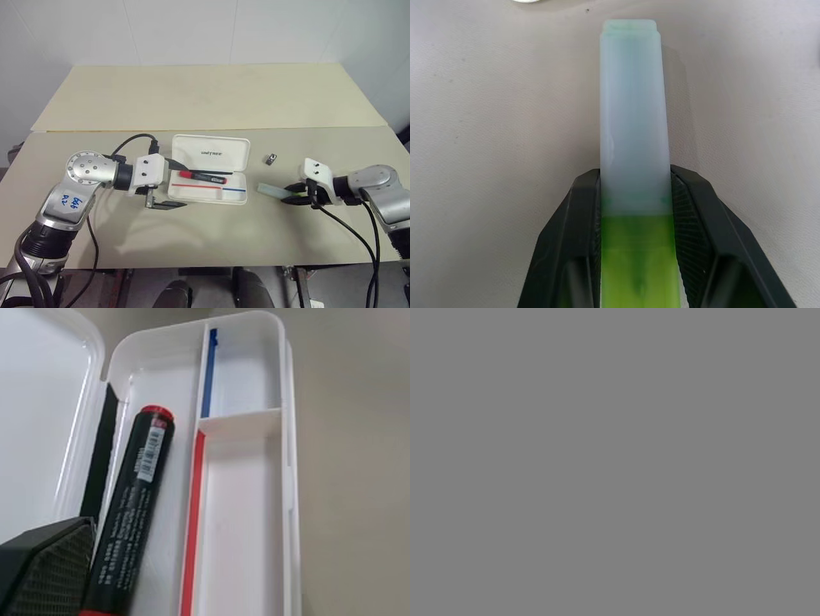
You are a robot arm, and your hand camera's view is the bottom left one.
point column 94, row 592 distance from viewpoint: 15.4 cm.
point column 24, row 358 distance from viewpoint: 19.1 cm.
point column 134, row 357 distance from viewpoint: 22.2 cm.
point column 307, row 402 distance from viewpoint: 20.0 cm.
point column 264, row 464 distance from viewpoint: 18.2 cm.
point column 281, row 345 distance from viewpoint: 19.3 cm.
